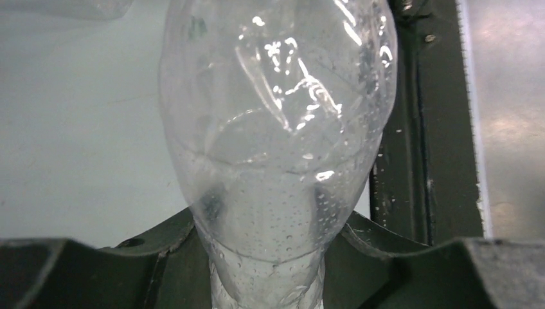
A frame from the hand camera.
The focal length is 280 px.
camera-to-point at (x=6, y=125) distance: 36.2 centimeters
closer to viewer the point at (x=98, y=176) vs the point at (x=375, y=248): the point at (x=375, y=248)
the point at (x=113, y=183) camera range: 34.1 centimeters
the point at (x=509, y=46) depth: 35.0 centimeters
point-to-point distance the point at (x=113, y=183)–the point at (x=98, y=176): 2.3 centimeters
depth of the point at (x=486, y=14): 36.0 centimeters
